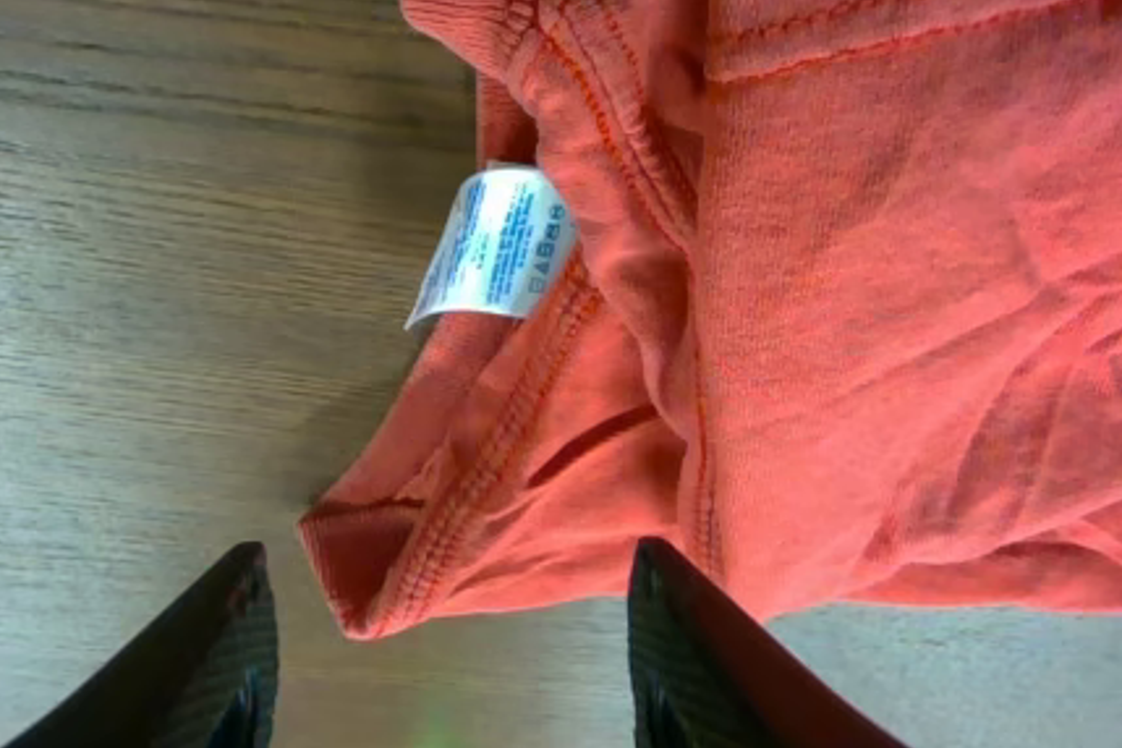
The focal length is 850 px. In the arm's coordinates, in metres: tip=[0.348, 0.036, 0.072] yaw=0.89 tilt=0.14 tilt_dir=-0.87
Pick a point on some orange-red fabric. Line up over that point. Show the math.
Orange-red fabric: pixel (882, 61)
Spot straight below the gripper: (465, 245)
Error right in the image ≈ 0.052 m
Error up in the image ≈ 0.047 m
Image right, in the arm's axes = (cos(yaw), sin(yaw)) = (cos(0.89), sin(0.89)) = (0.629, 0.777)
Image up, in the arm's axes = (-sin(yaw), cos(yaw)) = (-0.777, 0.629)
Move = error right × image right + error up × image up = 0.052 × (0.629, 0.777) + 0.047 × (-0.777, 0.629) = (-0.004, 0.070) m
Goal = tip + move = (0.348, 0.036) + (-0.004, 0.070) = (0.344, 0.106) m
Distance to move = √((-0.004)² + 0.070²) = 0.070 m
Already lined up (within 0.02 m)? 0.070 ≥ 0.02, so no
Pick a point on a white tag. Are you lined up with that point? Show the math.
White tag: pixel (511, 231)
Spot straight below the gripper: (465, 245)
Error right in the image ≈ 0.008 m
Error up in the image ≈ 0.004 m
Image right, in the arm's axes = (cos(yaw), sin(yaw)) = (cos(0.89), sin(0.89)) = (0.629, 0.777)
Image up, in the arm's axes = (-sin(yaw), cos(yaw)) = (-0.777, 0.629)
Move = error right × image right + error up × image up = 0.008 × (0.629, 0.777) + 0.004 × (-0.777, 0.629) = (0.002, 0.009) m
Goal = tip + move = (0.348, 0.036) + (0.002, 0.009) = (0.350, 0.045) m
Distance to move = √(0.002² + 0.009²) = 0.009 m
Lined up (within 0.02 m)? 0.009 < 0.02, so yes
